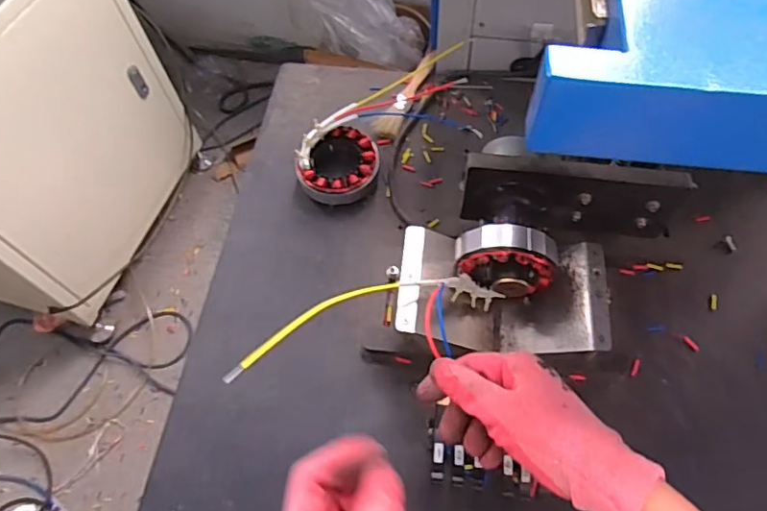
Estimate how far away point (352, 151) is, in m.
0.616
